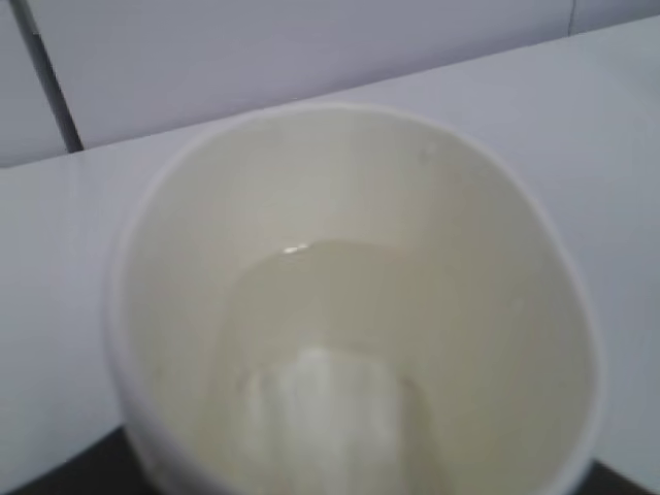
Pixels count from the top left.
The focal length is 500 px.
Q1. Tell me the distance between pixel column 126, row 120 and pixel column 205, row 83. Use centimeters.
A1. 5.3 cm

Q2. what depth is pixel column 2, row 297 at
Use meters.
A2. 0.223 m

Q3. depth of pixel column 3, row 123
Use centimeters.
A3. 28.6 cm

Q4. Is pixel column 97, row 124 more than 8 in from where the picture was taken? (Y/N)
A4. Y

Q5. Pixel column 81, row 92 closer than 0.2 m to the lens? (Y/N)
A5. N

